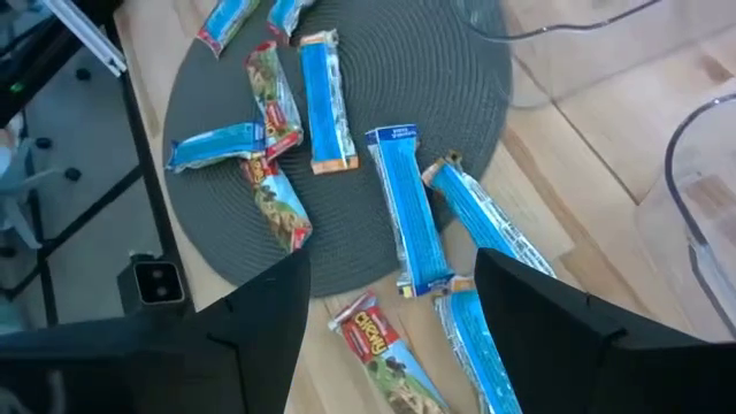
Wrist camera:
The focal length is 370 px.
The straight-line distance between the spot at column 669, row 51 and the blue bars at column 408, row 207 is 200 millimeters.
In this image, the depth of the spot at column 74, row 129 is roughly 2017 millimeters.
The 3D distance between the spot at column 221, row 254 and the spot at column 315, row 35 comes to 227 millimeters.
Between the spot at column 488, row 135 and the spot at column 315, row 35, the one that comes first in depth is the spot at column 488, row 135.
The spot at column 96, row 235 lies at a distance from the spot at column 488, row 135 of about 2046 millimeters.
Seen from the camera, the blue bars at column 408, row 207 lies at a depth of 277 millimeters.
